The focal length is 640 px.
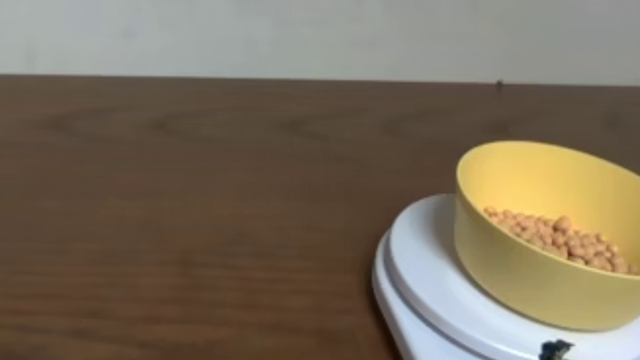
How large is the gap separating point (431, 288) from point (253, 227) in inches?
5.16

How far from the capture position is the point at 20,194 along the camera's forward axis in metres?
0.402

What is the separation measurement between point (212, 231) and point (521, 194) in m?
0.187

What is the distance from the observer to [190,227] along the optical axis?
0.405 meters

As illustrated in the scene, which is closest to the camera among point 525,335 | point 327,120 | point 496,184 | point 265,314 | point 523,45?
point 525,335

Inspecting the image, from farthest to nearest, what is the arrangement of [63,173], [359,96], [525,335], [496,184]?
1. [359,96]
2. [63,173]
3. [496,184]
4. [525,335]

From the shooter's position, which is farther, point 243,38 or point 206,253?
point 243,38

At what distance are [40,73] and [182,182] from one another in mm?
221

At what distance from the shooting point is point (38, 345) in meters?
0.300

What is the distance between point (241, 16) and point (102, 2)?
0.128m

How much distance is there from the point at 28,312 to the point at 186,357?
3.46 inches

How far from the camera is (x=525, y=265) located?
0.997 feet

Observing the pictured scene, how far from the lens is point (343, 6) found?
0.615 meters

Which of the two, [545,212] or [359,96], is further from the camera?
[359,96]

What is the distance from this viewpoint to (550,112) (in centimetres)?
66.4

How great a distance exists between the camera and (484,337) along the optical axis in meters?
0.314

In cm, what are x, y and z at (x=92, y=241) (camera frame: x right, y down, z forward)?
(-14.0, 3.8, 37.6)

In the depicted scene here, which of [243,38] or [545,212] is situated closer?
[545,212]

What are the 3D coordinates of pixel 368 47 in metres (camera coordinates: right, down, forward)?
(0.046, -0.132, 0.645)

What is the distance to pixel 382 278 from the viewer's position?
35.7 cm

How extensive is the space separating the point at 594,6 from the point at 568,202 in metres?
0.391

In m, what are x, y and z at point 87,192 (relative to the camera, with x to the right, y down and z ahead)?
(-0.159, 0.009, 0.417)

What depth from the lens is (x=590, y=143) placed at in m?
0.617
